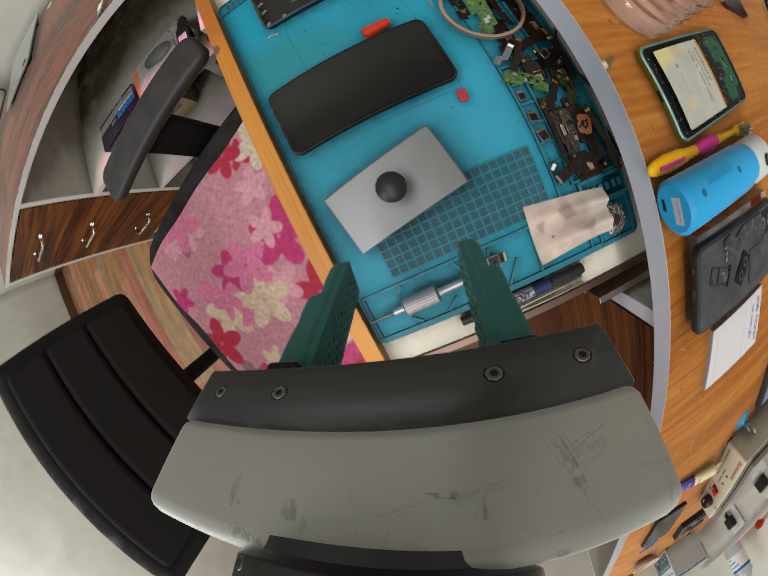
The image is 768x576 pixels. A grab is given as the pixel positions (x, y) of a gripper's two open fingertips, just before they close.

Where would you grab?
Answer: [[367, 153], [423, 228]]

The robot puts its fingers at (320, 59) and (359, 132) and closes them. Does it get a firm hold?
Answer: Yes

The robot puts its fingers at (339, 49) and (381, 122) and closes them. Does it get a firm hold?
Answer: Yes

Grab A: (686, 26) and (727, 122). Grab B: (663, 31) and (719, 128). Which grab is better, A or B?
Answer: A

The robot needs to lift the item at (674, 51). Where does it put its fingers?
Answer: [[676, 28], [721, 126]]

